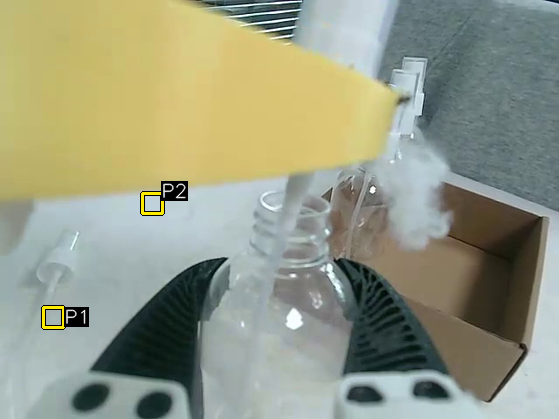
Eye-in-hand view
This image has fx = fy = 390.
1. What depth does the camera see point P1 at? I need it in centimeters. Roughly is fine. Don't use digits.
twenty-five centimetres
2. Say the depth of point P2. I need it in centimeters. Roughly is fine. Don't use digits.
thirty-five centimetres
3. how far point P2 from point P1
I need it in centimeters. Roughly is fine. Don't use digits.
thirteen centimetres
